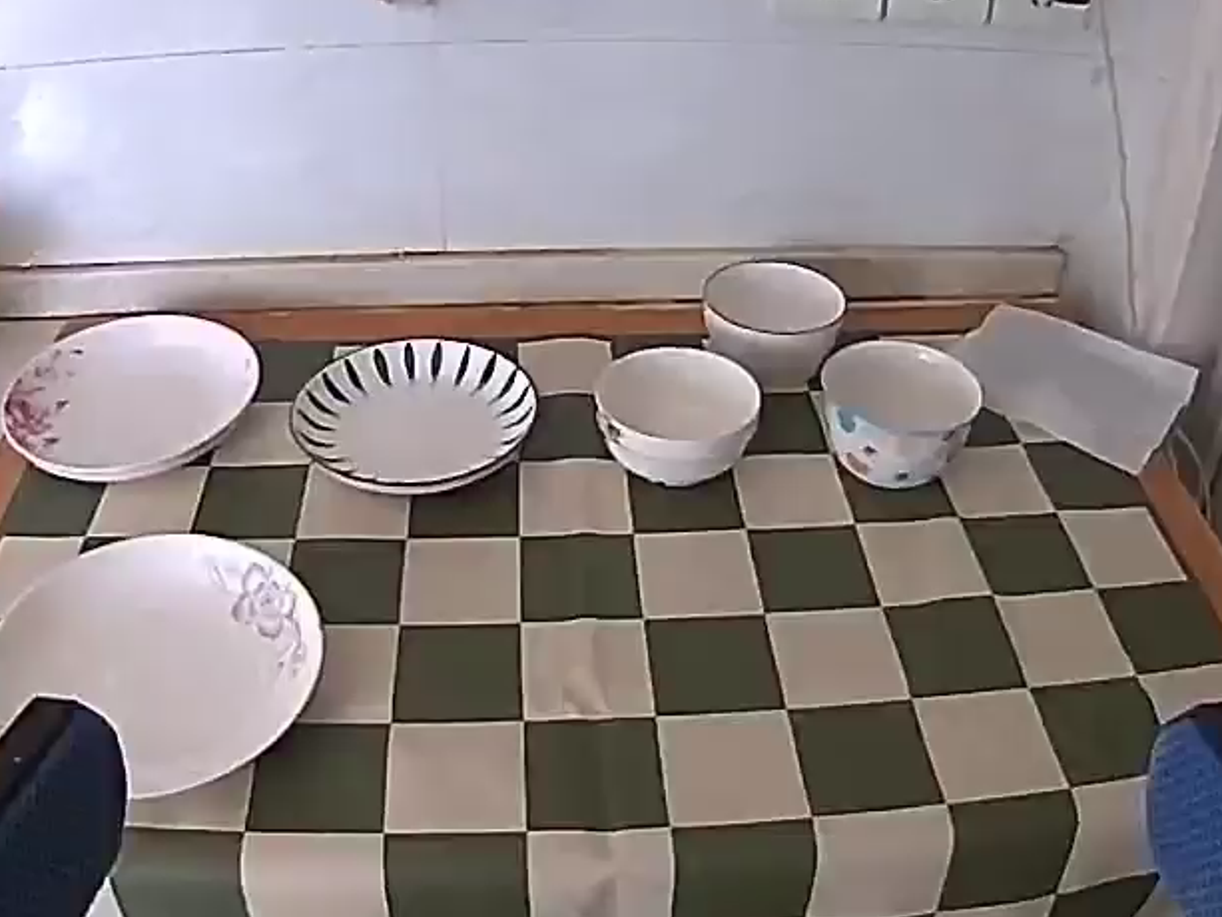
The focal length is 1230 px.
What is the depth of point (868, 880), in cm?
61.1
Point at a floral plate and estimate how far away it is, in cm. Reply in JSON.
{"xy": [132, 395], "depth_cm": 91.5}
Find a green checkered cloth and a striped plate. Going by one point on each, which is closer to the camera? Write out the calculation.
Green checkered cloth: at (646, 760), depth ~ 64.6 cm
Striped plate: at (411, 415), depth ~ 90.4 cm
Compare the depths: 64.6 < 90.4
Closer: green checkered cloth
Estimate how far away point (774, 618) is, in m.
0.74
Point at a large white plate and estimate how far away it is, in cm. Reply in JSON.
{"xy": [152, 664], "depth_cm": 68.0}
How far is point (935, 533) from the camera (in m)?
0.81
